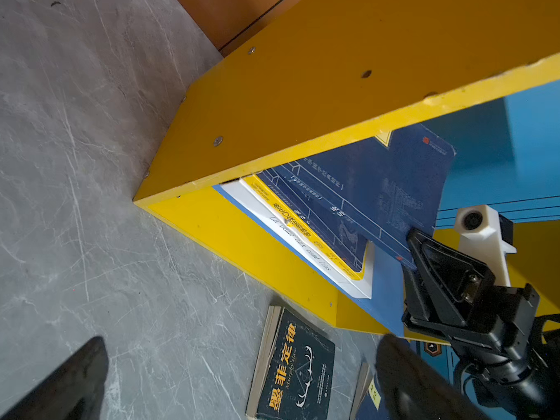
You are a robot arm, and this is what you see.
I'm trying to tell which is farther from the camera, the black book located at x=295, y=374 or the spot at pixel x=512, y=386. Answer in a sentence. Of the black book located at x=295, y=374 and the spot at pixel x=512, y=386, the more remote from the camera is the black book located at x=295, y=374.
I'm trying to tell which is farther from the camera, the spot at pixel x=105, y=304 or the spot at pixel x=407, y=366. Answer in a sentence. Of the spot at pixel x=105, y=304 and the spot at pixel x=407, y=366, the more remote from the camera is the spot at pixel x=105, y=304.
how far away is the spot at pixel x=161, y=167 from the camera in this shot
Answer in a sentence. Along the camera's viewing axis, the spot at pixel x=161, y=167 is 30.2 centimetres out.
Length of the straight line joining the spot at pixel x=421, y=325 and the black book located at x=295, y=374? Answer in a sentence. The 3D distance between the spot at pixel x=421, y=325 and the black book located at x=295, y=374 comes to 26.6 centimetres.
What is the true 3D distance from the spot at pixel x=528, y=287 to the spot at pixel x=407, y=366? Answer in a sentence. The real-world distance between the spot at pixel x=528, y=287 and the spot at pixel x=407, y=366 is approximately 26.0 centimetres.
